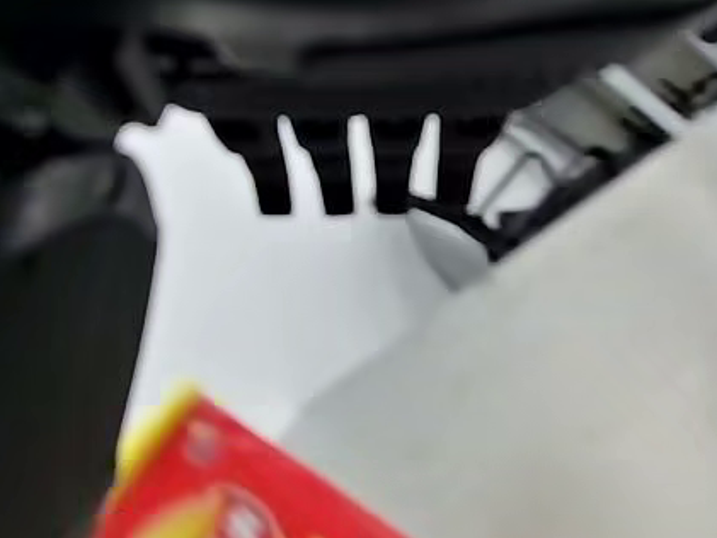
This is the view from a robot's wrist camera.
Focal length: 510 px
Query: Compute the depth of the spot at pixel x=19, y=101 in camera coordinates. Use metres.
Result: 0.063 metres
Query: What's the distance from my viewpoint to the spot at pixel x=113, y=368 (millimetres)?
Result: 76 millimetres
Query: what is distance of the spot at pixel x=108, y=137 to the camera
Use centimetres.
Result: 7.0 centimetres
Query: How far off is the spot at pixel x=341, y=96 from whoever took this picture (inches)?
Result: 3.2 inches
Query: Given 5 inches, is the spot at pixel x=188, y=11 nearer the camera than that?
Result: yes
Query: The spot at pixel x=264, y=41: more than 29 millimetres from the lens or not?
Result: yes
